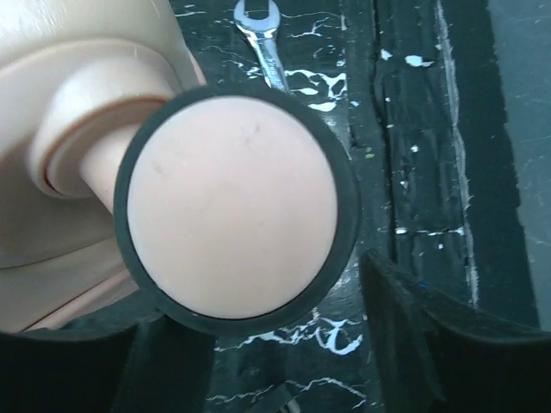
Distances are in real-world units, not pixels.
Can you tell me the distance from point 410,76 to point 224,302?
0.338m

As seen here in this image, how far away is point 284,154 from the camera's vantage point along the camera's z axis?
0.076 meters

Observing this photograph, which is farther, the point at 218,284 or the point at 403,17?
the point at 403,17

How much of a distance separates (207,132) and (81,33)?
67 millimetres

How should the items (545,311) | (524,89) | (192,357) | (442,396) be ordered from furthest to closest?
(524,89) → (545,311) → (192,357) → (442,396)

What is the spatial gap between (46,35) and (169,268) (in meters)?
0.082

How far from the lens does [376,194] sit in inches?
12.62

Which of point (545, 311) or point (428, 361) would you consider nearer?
point (428, 361)

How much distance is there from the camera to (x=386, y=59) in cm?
35.0

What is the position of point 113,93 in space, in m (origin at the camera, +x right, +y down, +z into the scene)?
(-0.048, -0.034, 0.114)

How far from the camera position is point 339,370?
0.931 ft

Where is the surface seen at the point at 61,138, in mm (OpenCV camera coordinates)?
(-63, -20, 114)

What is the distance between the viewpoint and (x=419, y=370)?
0.074 m

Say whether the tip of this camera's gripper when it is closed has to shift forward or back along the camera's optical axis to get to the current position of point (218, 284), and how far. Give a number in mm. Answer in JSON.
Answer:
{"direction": "back", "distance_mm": 74}

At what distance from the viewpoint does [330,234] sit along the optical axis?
7.4 centimetres

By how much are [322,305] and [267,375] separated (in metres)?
0.067

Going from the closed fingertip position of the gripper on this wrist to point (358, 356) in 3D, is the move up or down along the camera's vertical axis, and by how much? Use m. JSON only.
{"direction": "down", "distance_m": 0.099}

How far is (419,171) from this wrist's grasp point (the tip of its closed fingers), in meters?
0.221

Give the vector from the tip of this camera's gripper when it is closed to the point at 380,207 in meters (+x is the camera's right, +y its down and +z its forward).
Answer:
(0.084, -0.018, 0.169)

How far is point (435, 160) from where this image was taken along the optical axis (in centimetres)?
32.8

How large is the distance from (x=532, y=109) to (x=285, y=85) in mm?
240

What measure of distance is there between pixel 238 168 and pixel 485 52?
1.248 ft

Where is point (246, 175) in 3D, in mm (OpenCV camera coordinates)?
(-6, -6, 76)

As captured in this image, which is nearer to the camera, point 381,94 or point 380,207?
point 380,207

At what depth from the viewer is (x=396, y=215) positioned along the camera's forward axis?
317 mm

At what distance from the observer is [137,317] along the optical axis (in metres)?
0.080

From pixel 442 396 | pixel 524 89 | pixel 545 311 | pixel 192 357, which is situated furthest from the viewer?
pixel 524 89
